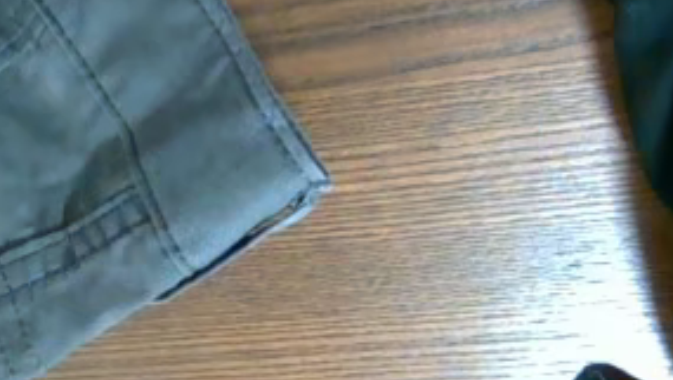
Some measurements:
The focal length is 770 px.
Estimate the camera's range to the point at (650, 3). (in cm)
16.7 cm
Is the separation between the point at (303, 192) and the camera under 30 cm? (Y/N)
Y
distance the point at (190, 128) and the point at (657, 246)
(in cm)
11.7 cm
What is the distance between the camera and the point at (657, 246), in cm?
20.0 cm
